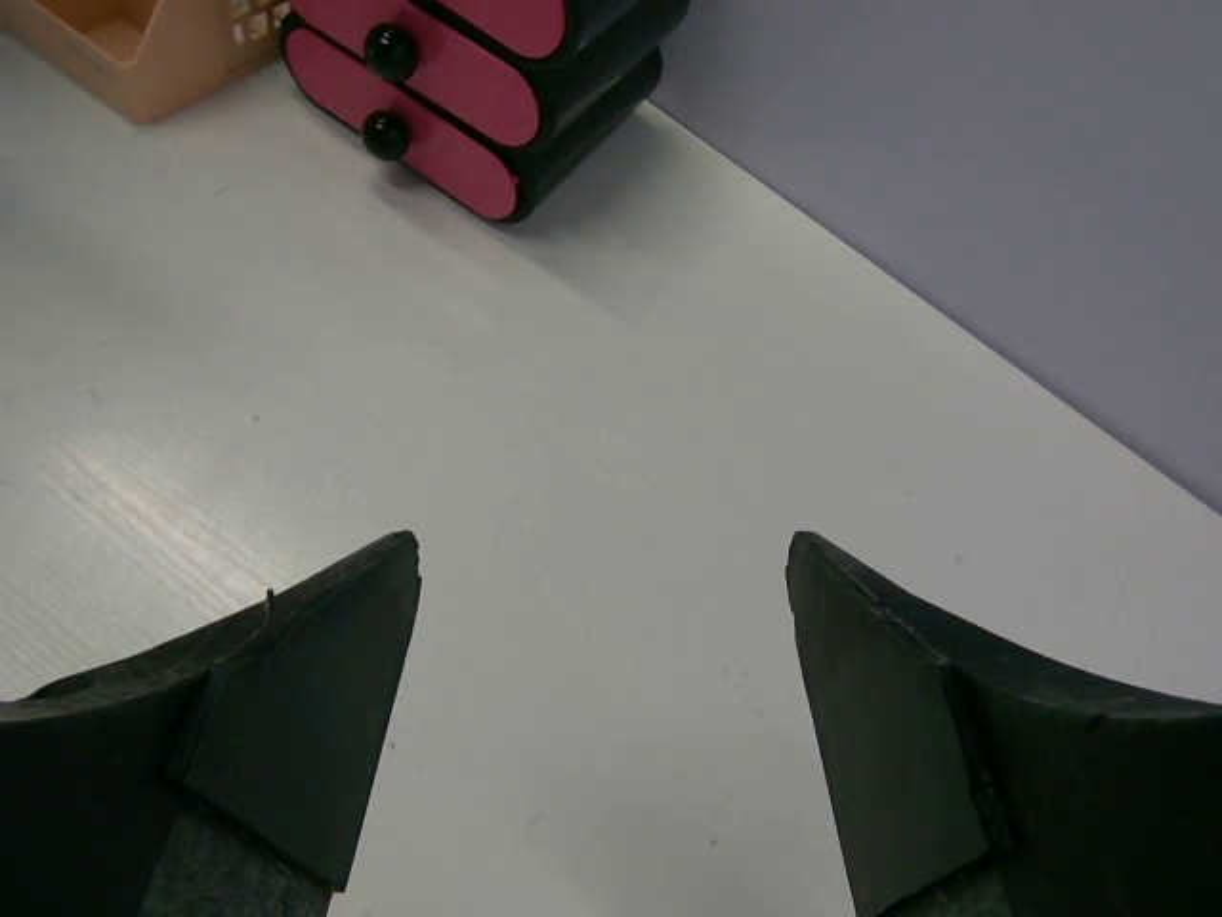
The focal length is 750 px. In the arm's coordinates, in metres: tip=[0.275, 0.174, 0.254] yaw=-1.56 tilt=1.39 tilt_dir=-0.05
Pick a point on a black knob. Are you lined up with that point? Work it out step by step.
Black knob: at (392, 52)
Going straight down, the gripper lands at: (469, 734)
Error right in the image ≈ -0.089 m
Error up in the image ≈ 0.337 m
Image right, in the arm's axes = (cos(yaw), sin(yaw)) = (cos(-1.56), sin(-1.56)) = (0.011, -1.000)
Image up, in the arm's axes = (-sin(yaw), cos(yaw)) = (1.000, 0.011)
Move = error right × image right + error up × image up = -0.089 × (0.011, -1.000) + 0.337 × (1.000, 0.011) = (0.336, 0.093) m
Goal = tip + move = (0.275, 0.174) + (0.336, 0.093) = (0.611, 0.267) m
Distance to move = √(0.336² + 0.093²) = 0.349 m
Lined up (within 0.02 m)? 0.349 ≥ 0.02, so no
